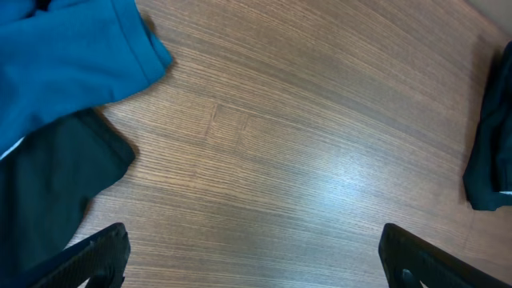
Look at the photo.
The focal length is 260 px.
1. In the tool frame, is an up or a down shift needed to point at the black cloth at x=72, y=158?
Go down.
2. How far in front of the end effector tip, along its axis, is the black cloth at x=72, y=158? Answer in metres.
Around 0.121 metres to go.
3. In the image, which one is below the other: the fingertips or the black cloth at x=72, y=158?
The fingertips appear below the black cloth at x=72, y=158 in the image.
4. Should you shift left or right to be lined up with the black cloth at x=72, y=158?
Left.
